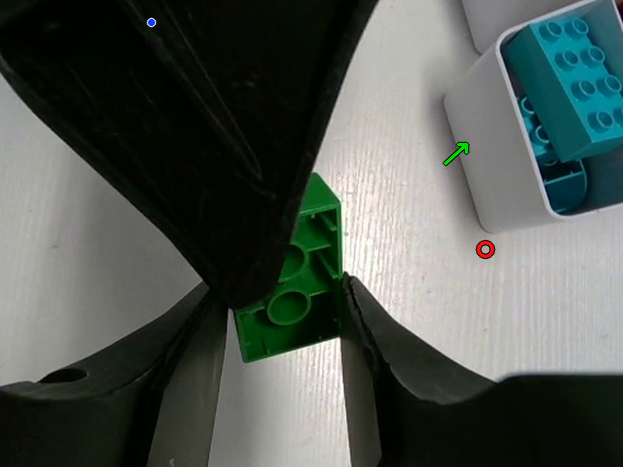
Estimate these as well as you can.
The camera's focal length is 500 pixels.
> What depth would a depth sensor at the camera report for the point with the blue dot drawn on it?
3.2 in.
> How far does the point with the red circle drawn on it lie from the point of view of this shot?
11.7 in.
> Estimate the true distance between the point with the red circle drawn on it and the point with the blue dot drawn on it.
10.1 in.
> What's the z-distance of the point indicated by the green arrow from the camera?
11.3 in.
